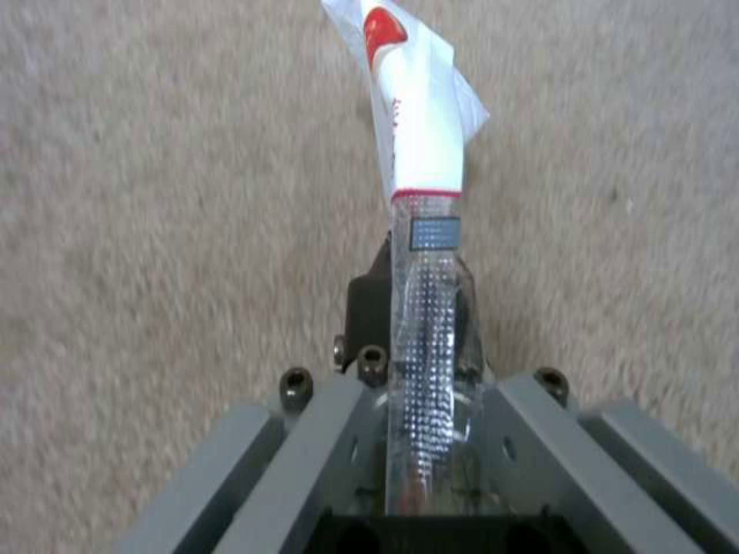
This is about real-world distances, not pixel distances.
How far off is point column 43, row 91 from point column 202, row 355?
10.9 centimeters.

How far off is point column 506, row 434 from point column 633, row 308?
10.0 centimeters.

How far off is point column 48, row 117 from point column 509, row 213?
18.5 centimeters.

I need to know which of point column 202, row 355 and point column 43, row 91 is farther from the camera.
Point column 43, row 91.

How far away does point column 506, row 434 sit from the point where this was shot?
8.3 centimeters.

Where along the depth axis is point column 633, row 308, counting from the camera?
14.7 centimeters.

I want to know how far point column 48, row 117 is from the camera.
14.4 centimeters.

